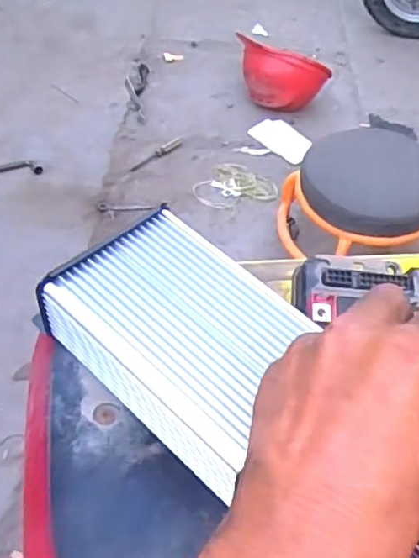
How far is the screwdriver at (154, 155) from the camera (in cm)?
148.9
